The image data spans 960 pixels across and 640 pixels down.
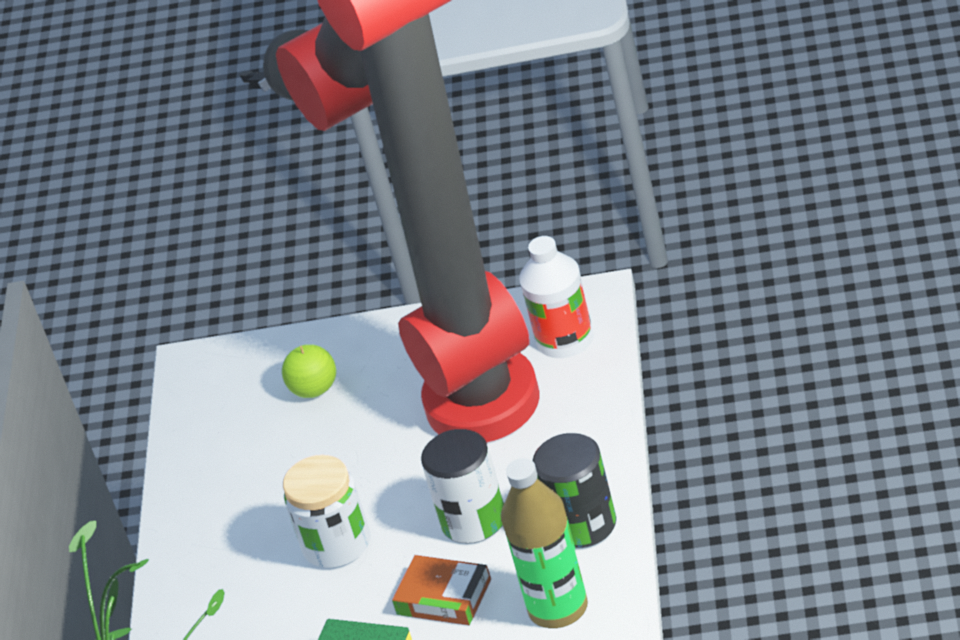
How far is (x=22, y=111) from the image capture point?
17.359 feet

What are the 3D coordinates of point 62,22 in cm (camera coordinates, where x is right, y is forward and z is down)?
(-74.5, 546.6, -53.1)

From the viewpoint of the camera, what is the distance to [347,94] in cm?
324.0

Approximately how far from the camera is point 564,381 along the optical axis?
11.448 feet

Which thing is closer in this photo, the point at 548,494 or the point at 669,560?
the point at 548,494

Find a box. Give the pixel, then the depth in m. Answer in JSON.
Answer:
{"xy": [441, 589], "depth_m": 3.254}

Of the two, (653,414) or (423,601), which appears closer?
(423,601)

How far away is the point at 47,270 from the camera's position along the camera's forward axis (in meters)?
4.955

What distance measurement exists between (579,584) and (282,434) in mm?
484

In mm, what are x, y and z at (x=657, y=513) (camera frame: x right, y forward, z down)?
(248, 4281, 270)

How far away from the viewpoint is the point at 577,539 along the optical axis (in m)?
3.278

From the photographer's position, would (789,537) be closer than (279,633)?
No

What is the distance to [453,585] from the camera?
3.255 metres

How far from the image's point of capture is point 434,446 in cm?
329.3

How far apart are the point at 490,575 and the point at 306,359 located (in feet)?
1.286

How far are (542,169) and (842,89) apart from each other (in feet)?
1.623

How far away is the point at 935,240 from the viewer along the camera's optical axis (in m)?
4.580

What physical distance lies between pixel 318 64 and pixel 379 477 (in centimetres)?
49.6
